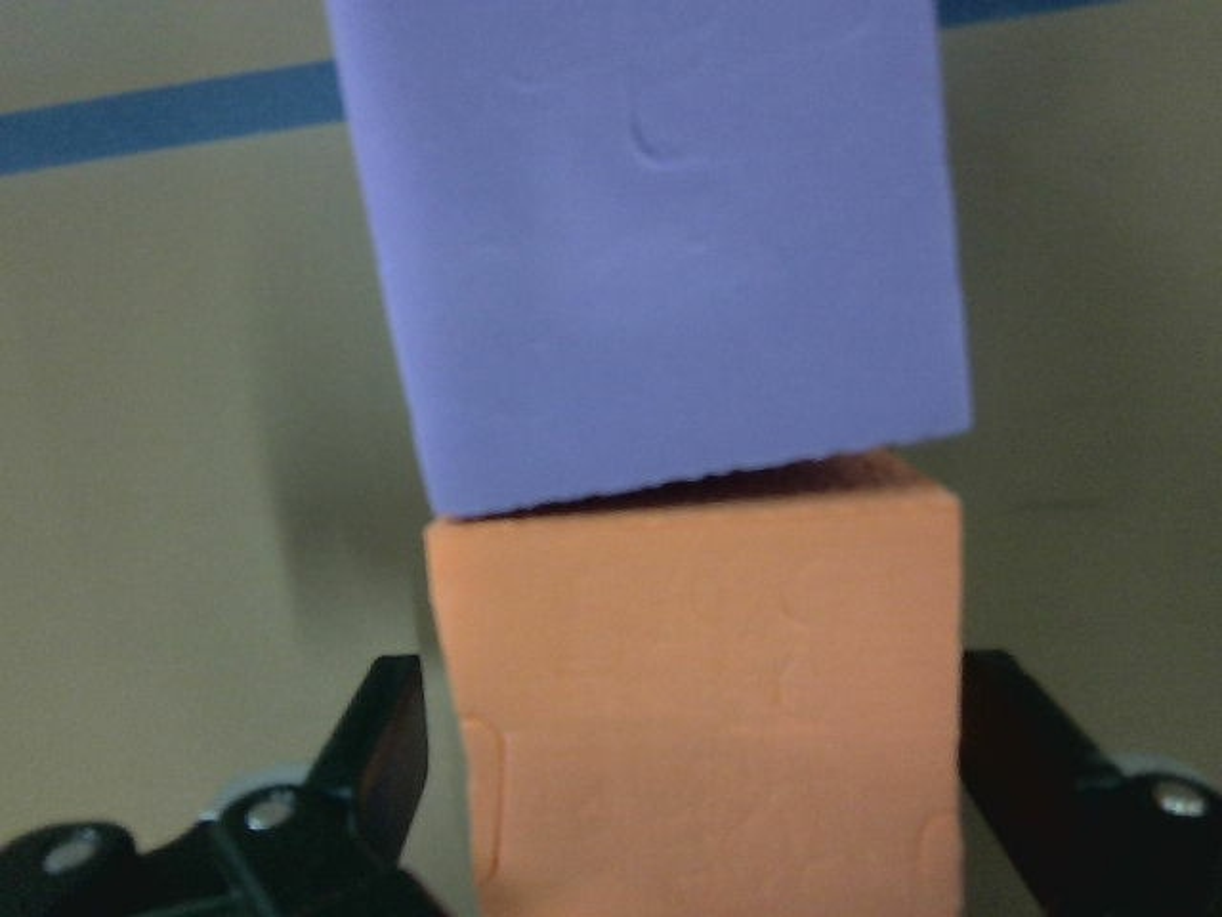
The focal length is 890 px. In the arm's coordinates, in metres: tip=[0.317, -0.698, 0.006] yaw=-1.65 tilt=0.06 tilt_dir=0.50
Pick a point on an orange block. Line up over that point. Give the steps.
Orange block: at (709, 707)
Spot straight below the gripper: (690, 672)
Gap right in the picture ~ 0.002 m
Gap up in the picture ~ 0.018 m (measured parallel to the ground, though from here the point appears below the landing spot)
Picture right, in the arm's axes = (cos(yaw), sin(yaw)) = (cos(-1.65), sin(-1.65)) = (-0.079, -0.997)
Picture up, in the arm's axes = (-sin(yaw), cos(yaw)) = (0.997, -0.079)
Move = gap right * picture right + gap up * picture up = 0.002 * (-0.079, -0.997) + 0.018 * (0.997, -0.079) = (0.018, -0.003) m
Goal = tip + move = (0.317, -0.698) + (0.018, -0.003) = (0.335, -0.701) m
Distance to move = sqrt(0.018**2 + (-0.003)**2) = 0.018 m
Lined up before moving (within 0.02 m)? 0.018 < 0.02, so yes
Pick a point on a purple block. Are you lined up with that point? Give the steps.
Purple block: at (659, 230)
Spot straight below the gripper: (690, 672)
Gap right in the picture ~ -0.004 m
Gap up in the picture ~ 0.071 m
Picture right, in the arm's axes = (cos(yaw), sin(yaw)) = (cos(-1.65), sin(-1.65)) = (-0.079, -0.997)
Picture up, in the arm's axes = (-sin(yaw), cos(yaw)) = (0.997, -0.079)
Move = gap right * picture right + gap up * picture up = -0.004 * (-0.079, -0.997) + 0.071 * (0.997, -0.079) = (0.071, -0.002) m
Goal = tip + move = (0.317, -0.698) + (0.071, -0.002) = (0.388, -0.700) m
Distance to move = sqrt(0.071**2 + (-0.002)**2) = 0.071 m
Lined up (within 0.02 m)? 0.071 >= 0.02, so no
